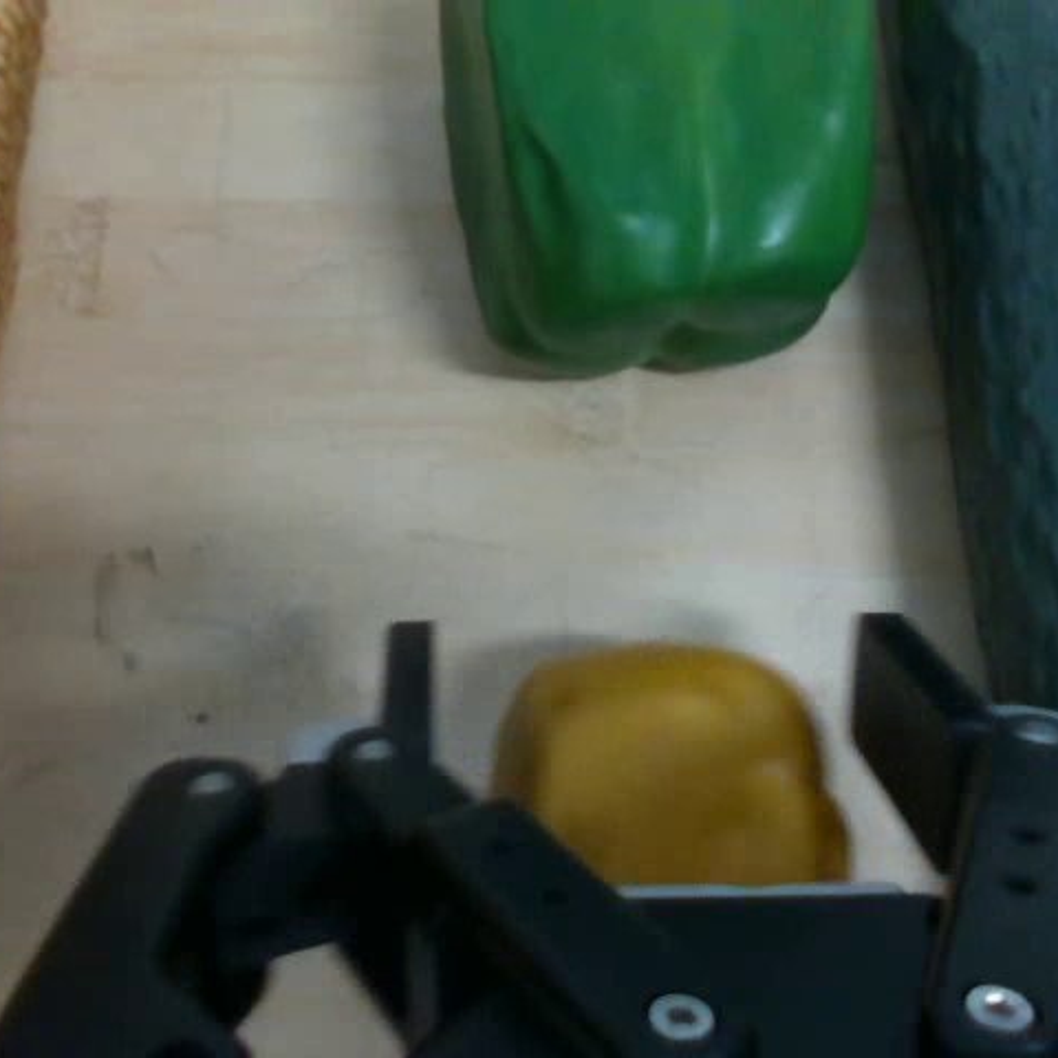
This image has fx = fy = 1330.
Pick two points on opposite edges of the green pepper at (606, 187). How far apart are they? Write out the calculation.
Physical size ≈ 7.3 cm
Edge pixels: (452, 187), (871, 187)
Apparent size = 871 − 452 = 419 px
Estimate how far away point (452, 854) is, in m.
0.115
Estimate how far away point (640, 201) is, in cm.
20.3
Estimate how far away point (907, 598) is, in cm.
24.2
